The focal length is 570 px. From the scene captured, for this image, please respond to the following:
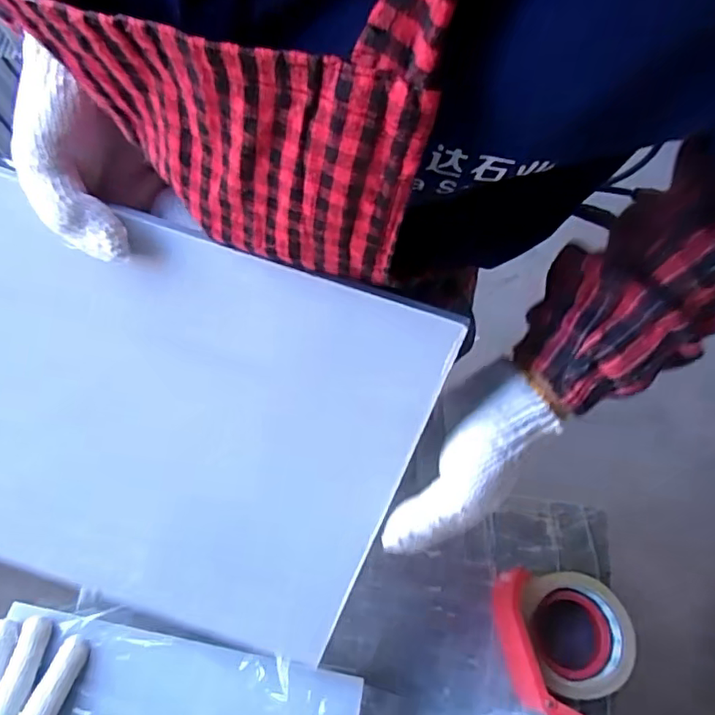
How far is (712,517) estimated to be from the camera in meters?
1.340

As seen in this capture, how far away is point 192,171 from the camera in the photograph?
23.7 centimetres

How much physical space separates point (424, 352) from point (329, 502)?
0.403 ft

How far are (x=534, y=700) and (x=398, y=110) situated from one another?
47.2cm

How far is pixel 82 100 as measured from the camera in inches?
10.60

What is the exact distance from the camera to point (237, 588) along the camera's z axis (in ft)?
1.325

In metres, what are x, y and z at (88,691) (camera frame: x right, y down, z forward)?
(-0.219, 0.271, 0.439)

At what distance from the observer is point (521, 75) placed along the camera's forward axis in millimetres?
178

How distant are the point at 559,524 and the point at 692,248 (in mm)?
355

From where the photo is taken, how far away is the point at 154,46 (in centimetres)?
18.7

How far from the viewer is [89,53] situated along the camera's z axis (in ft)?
0.658

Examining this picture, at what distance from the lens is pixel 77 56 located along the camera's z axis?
20.8 cm

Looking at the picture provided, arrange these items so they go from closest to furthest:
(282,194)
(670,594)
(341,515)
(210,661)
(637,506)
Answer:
(282,194)
(341,515)
(210,661)
(670,594)
(637,506)

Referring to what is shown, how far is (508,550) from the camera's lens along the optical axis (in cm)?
56.3

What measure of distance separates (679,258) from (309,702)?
413 millimetres

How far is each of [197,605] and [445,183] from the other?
14.09 inches

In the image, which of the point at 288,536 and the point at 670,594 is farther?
the point at 670,594

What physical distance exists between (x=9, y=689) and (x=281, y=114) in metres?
0.477

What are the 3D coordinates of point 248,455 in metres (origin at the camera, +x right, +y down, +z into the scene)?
(-0.071, 0.063, 0.359)

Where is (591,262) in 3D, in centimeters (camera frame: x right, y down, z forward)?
(12.5, -5.1, 31.8)

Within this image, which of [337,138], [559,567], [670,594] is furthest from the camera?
[670,594]

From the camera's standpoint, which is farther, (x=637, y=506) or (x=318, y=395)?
(x=637, y=506)

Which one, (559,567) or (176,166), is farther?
(559,567)
